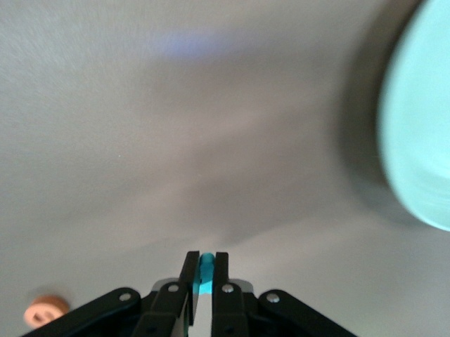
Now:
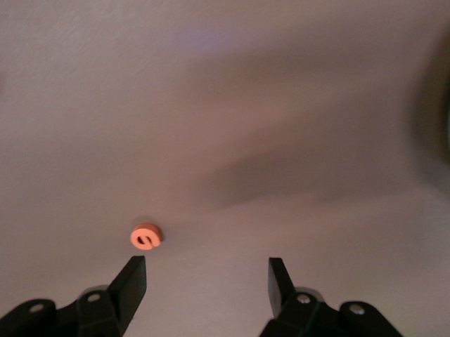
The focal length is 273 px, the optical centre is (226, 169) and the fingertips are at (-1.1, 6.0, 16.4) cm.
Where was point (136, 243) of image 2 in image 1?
[30, 322]
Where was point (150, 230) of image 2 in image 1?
[52, 304]
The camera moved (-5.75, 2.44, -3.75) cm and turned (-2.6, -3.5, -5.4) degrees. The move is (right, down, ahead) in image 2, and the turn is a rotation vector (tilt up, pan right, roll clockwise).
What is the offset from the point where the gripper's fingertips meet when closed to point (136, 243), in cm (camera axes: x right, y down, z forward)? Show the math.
In image 1: (30, 322)
Lens distortion: small
Without the rotation = (30, 322) rotated by (2.6, 3.5, 5.4) degrees = (46, 283)
Parallax in x = 46 - 136 = -90 px
Pixels from centre = 46 - 226 = -180 px
Depth = (focal length · move right - pixels from centre · move ahead) / parallax = (273 · (-5.75) - (-180) · (-3.75)) / (-90) = (-1569.75 - 675) / (-90) = -2244.75 / (-90) = 24.9 cm
Right of the camera = (x - centre x) · depth / focal length = (136 - 226) · 24.9 / 273 = -8.2 cm
Down from the camera = (y - centre y) · depth / focal length = (243 - 169) · 24.9 / 273 = 6.7 cm
Offset = (right, down, depth) - fingertips = (-8.2, 6.7, 24.9) - (-1.1, 6.0, 16.4) = (-7.1, 0.7, 8.5) cm
If I closed now, would that point be between the fingertips? no
